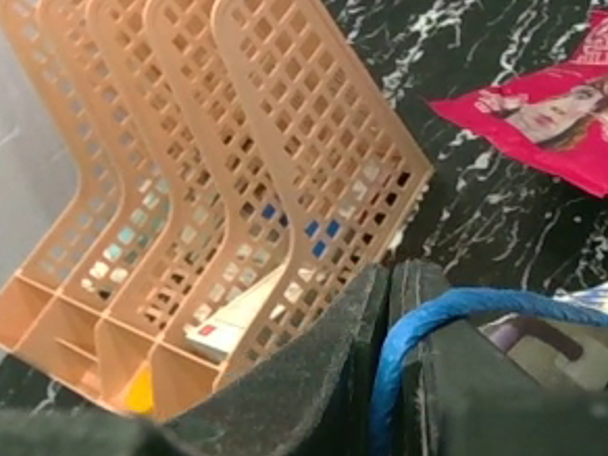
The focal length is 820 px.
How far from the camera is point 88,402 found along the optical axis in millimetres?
815

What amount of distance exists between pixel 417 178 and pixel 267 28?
0.723 ft

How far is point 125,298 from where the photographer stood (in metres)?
0.747

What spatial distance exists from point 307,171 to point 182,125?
0.158 m

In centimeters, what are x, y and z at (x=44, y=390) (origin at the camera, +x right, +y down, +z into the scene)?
(-25.1, 15.9, 86.5)

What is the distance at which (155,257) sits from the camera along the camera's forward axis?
0.765 meters

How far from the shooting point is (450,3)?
2.923ft

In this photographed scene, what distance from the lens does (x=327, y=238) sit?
0.673 metres

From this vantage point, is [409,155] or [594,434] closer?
[594,434]

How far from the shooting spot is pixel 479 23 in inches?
33.05

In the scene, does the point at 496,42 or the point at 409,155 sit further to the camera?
the point at 496,42

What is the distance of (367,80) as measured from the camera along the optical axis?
666 millimetres

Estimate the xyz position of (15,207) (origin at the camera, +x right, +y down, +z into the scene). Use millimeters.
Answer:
(-305, -24, 938)

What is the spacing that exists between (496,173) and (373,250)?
12.7 cm

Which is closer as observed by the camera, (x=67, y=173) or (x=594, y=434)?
(x=594, y=434)

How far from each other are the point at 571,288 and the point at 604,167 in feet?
0.391

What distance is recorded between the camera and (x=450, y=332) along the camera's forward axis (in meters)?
0.105

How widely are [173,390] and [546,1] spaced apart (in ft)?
1.700

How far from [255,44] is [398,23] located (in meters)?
0.379

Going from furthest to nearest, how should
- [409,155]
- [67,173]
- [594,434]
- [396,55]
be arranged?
[67,173] > [396,55] > [409,155] > [594,434]

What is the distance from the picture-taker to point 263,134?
600 mm

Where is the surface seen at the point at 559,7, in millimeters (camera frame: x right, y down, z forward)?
(256, -223, 790)

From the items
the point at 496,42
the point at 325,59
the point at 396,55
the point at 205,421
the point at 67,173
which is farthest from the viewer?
the point at 67,173
